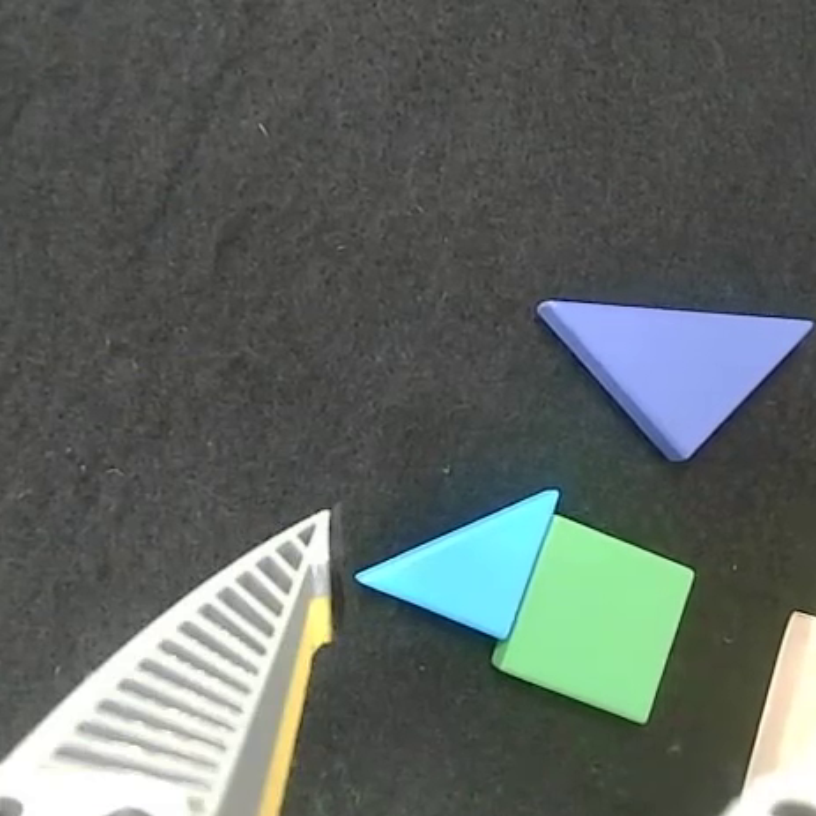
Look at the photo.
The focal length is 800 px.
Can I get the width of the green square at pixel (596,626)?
about 3.4 cm
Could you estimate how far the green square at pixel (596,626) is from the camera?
about 16.9 cm
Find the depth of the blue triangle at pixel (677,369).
about 17.8 cm
